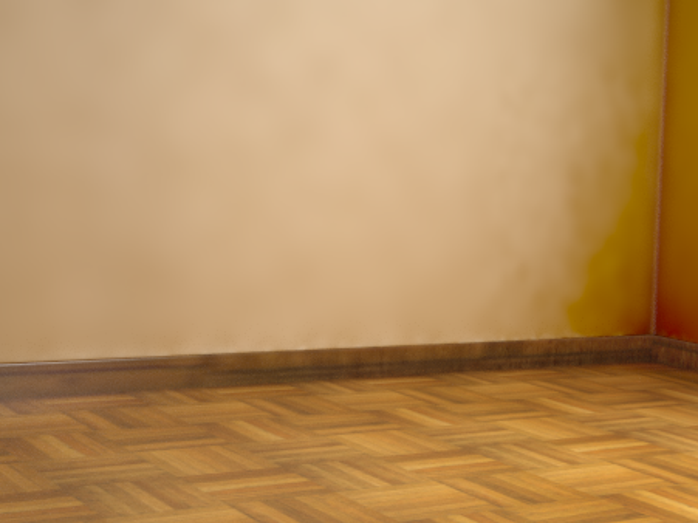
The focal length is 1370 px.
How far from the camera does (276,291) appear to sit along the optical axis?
14.7 feet

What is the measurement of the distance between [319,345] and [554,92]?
1275 millimetres

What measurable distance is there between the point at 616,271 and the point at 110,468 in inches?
97.1

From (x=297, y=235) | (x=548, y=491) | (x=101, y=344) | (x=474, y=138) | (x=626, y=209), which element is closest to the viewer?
(x=548, y=491)

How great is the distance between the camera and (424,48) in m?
4.66

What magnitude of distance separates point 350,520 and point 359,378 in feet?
5.63

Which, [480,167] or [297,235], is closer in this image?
[297,235]

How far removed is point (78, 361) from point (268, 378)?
621 mm

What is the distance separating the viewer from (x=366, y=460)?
347 cm

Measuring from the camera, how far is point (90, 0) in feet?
13.3

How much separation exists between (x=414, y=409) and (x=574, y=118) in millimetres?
1438

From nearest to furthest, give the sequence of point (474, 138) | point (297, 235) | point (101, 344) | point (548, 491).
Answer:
point (548, 491) → point (101, 344) → point (297, 235) → point (474, 138)

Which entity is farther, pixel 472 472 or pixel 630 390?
pixel 630 390

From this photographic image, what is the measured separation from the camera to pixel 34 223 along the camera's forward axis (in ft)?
13.3

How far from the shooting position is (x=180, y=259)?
4298mm

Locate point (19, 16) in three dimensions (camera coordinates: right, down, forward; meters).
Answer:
(-0.94, -0.70, 3.96)

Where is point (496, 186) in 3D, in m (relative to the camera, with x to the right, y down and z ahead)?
(0.52, -0.26, 4.87)

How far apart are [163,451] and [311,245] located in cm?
118

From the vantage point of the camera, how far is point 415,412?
13.4ft

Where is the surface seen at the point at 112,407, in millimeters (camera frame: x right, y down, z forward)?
(-645, 389, 4000)

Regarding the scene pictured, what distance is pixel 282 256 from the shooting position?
14.7ft

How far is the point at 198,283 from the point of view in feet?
14.2
